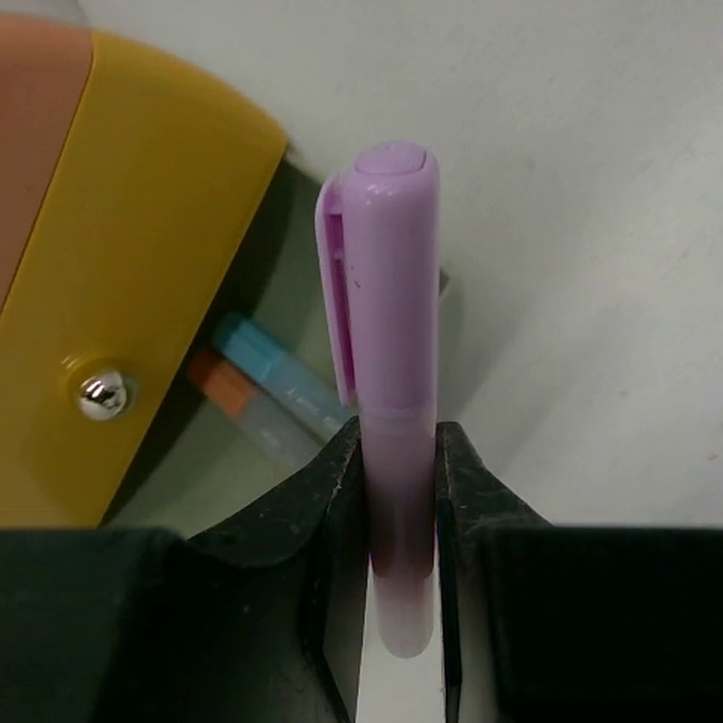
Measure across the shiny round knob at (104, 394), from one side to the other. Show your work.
True size: about 1.6 cm
Opposite edges: (95, 376), (115, 416)
Size in the image = sqrt((115 - 95)^2 + (416 - 376)^2) = 45 px
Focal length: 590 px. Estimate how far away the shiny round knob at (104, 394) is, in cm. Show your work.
Depth = focal length * true size / size in the image = 590 * 1.6 / 45 = 21.0 cm
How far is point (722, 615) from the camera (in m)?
0.031
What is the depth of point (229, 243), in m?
0.231
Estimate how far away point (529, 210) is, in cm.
28.4
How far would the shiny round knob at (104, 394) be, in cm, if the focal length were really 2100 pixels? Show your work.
Depth = focal length * true size / size in the image = 2100 * 1.6 / 45 = 74.7 cm
